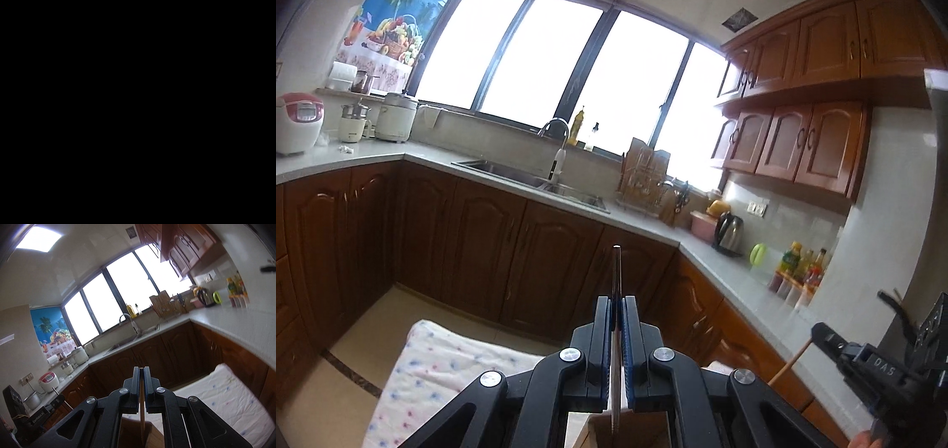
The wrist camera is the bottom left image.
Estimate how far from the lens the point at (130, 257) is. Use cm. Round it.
149 centimetres.
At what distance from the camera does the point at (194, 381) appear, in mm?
1087 millimetres.
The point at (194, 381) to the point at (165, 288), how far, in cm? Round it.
148 centimetres.
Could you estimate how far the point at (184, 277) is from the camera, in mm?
1108 millimetres.
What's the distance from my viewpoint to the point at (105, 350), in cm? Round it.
174 centimetres.
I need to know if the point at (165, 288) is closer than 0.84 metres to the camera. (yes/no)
No.
